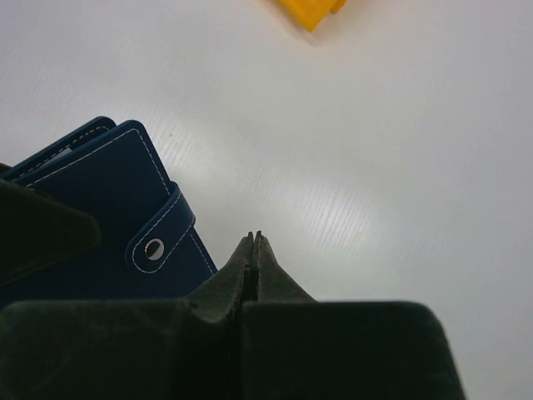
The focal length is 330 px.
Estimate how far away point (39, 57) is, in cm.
35.7
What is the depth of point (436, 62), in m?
0.41
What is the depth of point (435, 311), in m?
0.40
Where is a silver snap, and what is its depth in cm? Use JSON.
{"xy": [153, 248], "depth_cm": 14.9}
